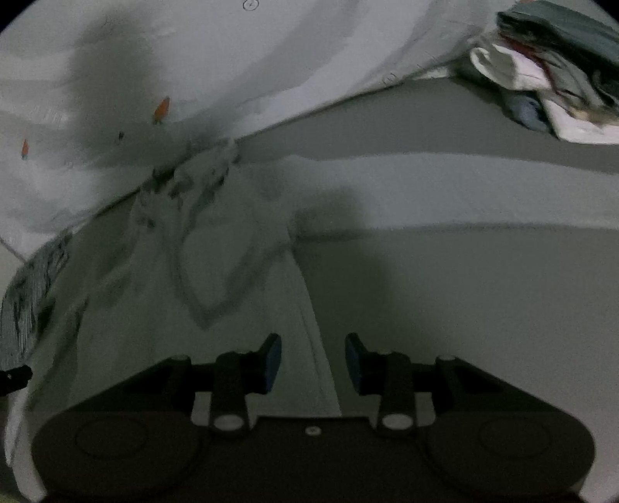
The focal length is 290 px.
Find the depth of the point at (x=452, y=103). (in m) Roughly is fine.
0.40 m
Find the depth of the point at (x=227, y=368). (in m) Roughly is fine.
0.08 m
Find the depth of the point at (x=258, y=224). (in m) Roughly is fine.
0.33 m
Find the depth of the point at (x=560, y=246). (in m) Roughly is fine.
0.20 m
